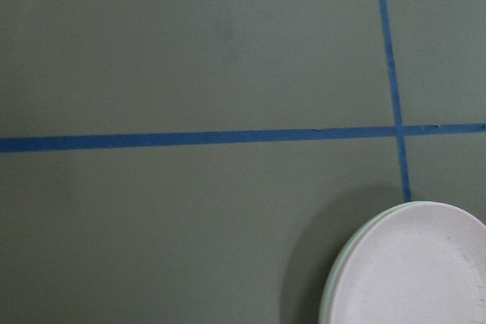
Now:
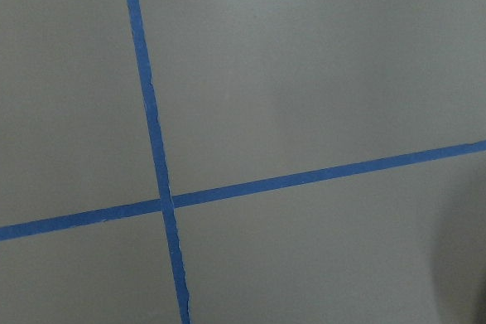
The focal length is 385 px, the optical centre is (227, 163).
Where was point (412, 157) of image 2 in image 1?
[233, 132]
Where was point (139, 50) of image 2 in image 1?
out of view
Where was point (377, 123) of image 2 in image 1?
[197, 89]
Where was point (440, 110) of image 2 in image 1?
[274, 87]
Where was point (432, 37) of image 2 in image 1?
[279, 7]
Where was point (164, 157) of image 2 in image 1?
out of view
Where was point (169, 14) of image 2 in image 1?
out of view
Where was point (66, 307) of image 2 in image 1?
out of view
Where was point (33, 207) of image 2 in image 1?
out of view
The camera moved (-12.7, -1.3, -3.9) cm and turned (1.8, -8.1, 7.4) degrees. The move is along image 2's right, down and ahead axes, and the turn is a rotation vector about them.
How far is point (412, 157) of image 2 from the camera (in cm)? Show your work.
Match in image 1: (233, 132)
Lens distortion: small
Without the rotation = (233, 132) rotated by (-1.8, 8.1, -7.4) degrees = (284, 140)
Shift in x = 284 − 412 = -128 px
Pixels from centre = 284 − 227 = 57 px
Depth = (focal length × move right − pixels from centre × move ahead) ÷ shift = (385 × (-12.7) − 57 × (-3.9)) ÷ (-128) = (-4889.5 − (-222.3)) ÷ (-128) = -4667.2 ÷ (-128) = 36.5 cm
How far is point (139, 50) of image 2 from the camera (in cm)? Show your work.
Match in image 1: out of view, so can't triangulate
Estimated depth ≈ 32.0 cm
